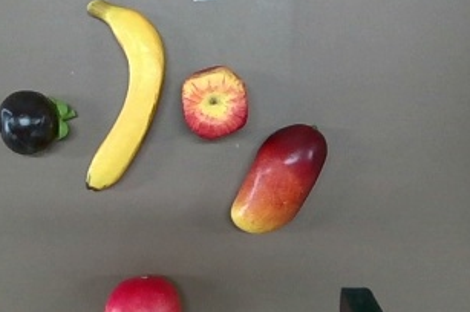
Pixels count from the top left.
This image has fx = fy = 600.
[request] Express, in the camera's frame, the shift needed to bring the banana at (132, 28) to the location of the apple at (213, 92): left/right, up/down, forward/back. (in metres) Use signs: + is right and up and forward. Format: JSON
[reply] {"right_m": 0.080, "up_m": -0.063, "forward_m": -0.031}
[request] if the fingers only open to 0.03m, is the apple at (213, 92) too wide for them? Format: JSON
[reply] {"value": true}
